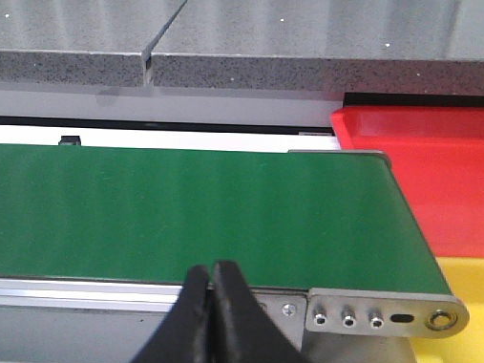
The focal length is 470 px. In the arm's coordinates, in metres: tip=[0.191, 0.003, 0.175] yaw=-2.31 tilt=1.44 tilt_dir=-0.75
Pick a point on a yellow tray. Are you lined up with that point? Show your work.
Yellow tray: at (478, 336)
Going straight down, the gripper lands: below the image
Error right in the image ≈ 0.172 m
Error up in the image ≈ 0.130 m
Image right, in the arm's axes = (cos(yaw), sin(yaw)) = (cos(-2.31), sin(-2.31)) = (-0.674, -0.739)
Image up, in the arm's axes = (-sin(yaw), cos(yaw)) = (0.739, -0.674)
Move = error right × image right + error up × image up = 0.172 × (-0.674, -0.739) + 0.130 × (0.739, -0.674) = (-0.020, -0.215) m
Target = tip + move = (0.191, 0.003) + (-0.020, -0.215) = (0.171, -0.212) m
Distance to move = √((-0.020)² + (-0.215)²) = 0.216 m
Lined up (within 0.02 m)? 0.216 ≥ 0.02, so no
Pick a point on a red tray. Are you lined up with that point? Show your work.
Red tray: at (470, 179)
Going straight down, the gripper lands: below the image
Error right in the image ≈ 0.258 m
Error up in the image ≈ 0.321 m
Image right, in the arm's axes = (cos(yaw), sin(yaw)) = (cos(-2.31), sin(-2.31)) = (-0.674, -0.739)
Image up, in the arm's axes = (-sin(yaw), cos(yaw)) = (0.739, -0.674)
Move = error right × image right + error up × image up = 0.258 × (-0.674, -0.739) + 0.321 × (0.739, -0.674) = (0.063, -0.407) m
Target = tip + move = (0.191, 0.003) + (0.063, -0.407) = (0.254, -0.404) m
Distance to move = √(0.063² + (-0.407)²) = 0.412 m
Lined up (within 0.02 m)? 0.412 ≥ 0.02, so no
